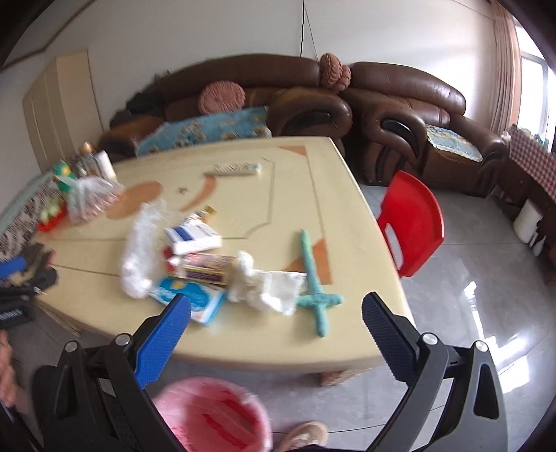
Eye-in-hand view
Query: Are the camera and the teal knitted cross located at (315,285) less than 6 inches apart?
Result: Nope
Query: depth from camera for the spot at (203,299)
(Unit: inches) Answer in a sentence.
Result: The distance from the camera to the spot at (203,299) comes out to 10.8 inches.
Query: depth check: the spot at (380,279) vs the spot at (174,104), which is farther
Answer in a sentence.
Result: Between the spot at (380,279) and the spot at (174,104), the one lying at greater depth is the spot at (174,104).
Query: Range to the red chair located at (412,223)? (Unit: inches) Answer in a sentence.
Result: The red chair located at (412,223) has a depth from the camera of 18.5 inches.
Query: Please tell me the depth of the spot at (410,278) as seen from the camera. (Unit: inches) Answer in a sentence.
Result: From where the picture was taken, the spot at (410,278) is about 31.9 inches away.
Query: In this picture, how far from the camera is the tissue located at (264,285)? (Unit: inches) Answer in a sentence.
Result: The camera depth at the tissue located at (264,285) is 10.4 inches.
Query: Are the camera and the spot at (423,148) more than 30 inches apart?
Result: Yep
Query: Depth reading at the spot at (451,176)? (Unit: inches) Answer in a sentence.
Result: The distance from the camera to the spot at (451,176) comes out to 44.5 inches.
